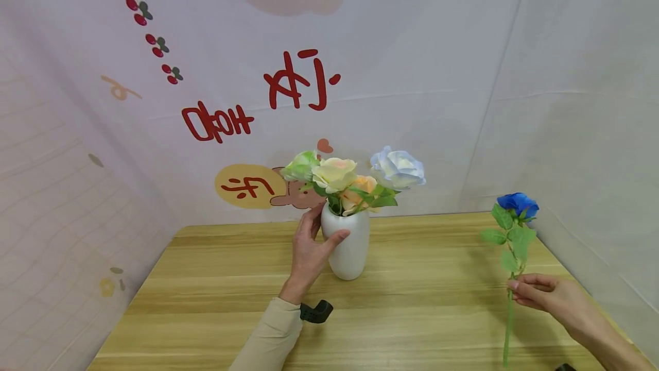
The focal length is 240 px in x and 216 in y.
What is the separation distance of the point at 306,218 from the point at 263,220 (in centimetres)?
34.1

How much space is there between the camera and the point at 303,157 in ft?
1.32

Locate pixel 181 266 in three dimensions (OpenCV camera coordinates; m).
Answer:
(-0.386, 0.234, 0.620)

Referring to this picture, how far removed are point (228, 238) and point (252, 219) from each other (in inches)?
3.32

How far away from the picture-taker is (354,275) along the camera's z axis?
1.784ft

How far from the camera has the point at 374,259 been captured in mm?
610

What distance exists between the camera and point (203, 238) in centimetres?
68.6

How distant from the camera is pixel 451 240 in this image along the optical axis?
64.5 centimetres

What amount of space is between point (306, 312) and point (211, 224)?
0.45 metres

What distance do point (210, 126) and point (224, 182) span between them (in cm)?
17.5

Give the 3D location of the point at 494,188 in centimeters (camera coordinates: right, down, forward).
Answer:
(45.1, 1.3, 66.5)

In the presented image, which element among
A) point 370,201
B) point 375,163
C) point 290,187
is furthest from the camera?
point 290,187

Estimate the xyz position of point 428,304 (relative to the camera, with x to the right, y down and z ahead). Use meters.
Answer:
(0.205, 0.281, 0.507)

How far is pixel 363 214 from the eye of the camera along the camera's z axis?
42.9 centimetres

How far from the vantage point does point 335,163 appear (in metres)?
0.39

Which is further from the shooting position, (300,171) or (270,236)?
(270,236)

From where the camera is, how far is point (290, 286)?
39.5 centimetres

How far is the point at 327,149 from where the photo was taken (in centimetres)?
55.9

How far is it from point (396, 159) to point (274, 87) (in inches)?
11.51

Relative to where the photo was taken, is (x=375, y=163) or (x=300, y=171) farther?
(x=300, y=171)

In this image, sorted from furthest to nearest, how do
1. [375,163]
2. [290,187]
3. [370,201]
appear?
1. [290,187]
2. [370,201]
3. [375,163]

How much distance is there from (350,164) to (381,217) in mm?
386
